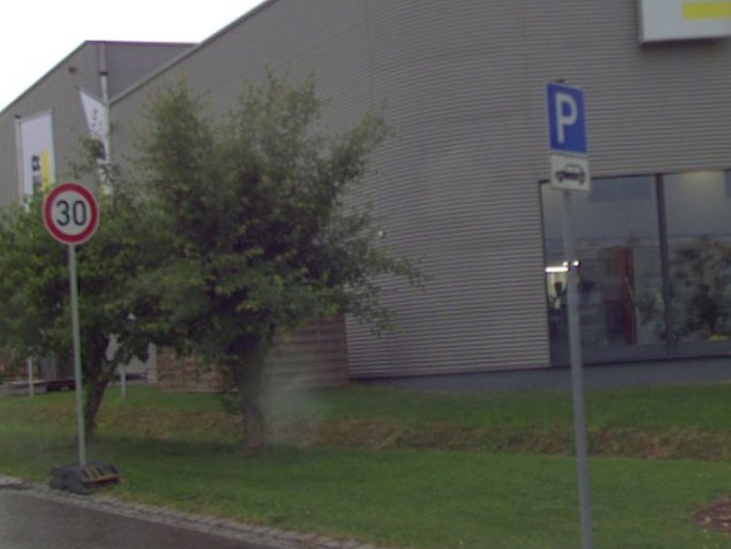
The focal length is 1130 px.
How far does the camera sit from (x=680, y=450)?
553 inches

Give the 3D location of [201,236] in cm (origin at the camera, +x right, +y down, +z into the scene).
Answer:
(-182, -40, 1260)

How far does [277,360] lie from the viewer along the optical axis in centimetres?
1297

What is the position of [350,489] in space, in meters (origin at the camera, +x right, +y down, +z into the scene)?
(-0.15, 1.93, 10.43)

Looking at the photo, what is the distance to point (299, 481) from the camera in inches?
435

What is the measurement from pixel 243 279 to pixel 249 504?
3044 millimetres

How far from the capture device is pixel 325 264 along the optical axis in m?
13.2

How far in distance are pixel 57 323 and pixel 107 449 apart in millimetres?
1692

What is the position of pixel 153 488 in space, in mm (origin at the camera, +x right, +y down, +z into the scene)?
(-2039, 2008, 10893)

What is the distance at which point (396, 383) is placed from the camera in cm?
1998

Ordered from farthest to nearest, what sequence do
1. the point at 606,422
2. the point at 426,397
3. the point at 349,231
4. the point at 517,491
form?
the point at 426,397
the point at 606,422
the point at 349,231
the point at 517,491

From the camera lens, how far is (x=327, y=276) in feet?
41.5

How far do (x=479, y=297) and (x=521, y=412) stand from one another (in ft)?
10.3

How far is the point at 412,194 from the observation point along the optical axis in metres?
19.6

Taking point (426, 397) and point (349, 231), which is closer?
point (349, 231)

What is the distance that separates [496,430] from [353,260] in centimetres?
346

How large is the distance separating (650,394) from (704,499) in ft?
27.4

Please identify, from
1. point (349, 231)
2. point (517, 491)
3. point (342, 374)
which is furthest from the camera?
point (342, 374)

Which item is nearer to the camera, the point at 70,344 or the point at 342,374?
the point at 70,344

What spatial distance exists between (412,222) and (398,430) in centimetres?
467

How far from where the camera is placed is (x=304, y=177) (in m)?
13.4

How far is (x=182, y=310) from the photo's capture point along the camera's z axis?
11.3 metres

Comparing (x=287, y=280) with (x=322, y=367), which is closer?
(x=287, y=280)
